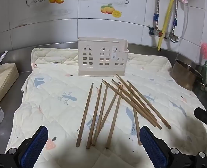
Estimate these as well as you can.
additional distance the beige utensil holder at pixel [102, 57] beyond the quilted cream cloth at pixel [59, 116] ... 5.9 in
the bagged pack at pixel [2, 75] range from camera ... 12.2 in
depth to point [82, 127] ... 9.5 in
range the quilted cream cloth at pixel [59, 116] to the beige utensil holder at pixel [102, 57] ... 10.0 in
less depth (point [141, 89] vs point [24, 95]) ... point [24, 95]
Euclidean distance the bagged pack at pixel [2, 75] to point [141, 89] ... 21.1 in
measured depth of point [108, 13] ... 17.8 in
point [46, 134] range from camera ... 3.7 in
